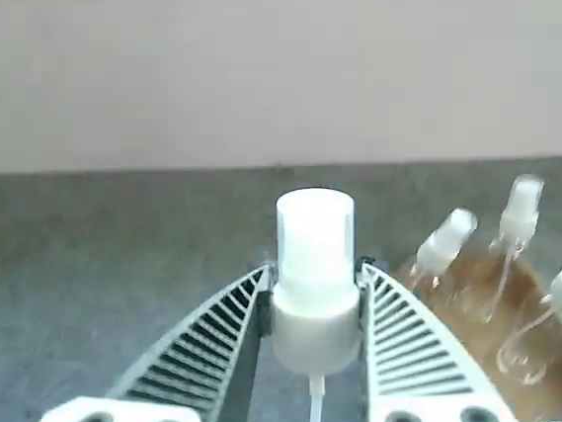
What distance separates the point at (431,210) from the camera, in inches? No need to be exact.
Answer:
19in
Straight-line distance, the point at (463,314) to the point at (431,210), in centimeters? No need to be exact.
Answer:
12cm
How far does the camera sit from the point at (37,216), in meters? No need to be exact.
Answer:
0.51m
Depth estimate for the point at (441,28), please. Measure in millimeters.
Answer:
421mm
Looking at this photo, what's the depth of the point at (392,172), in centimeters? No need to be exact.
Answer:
52cm
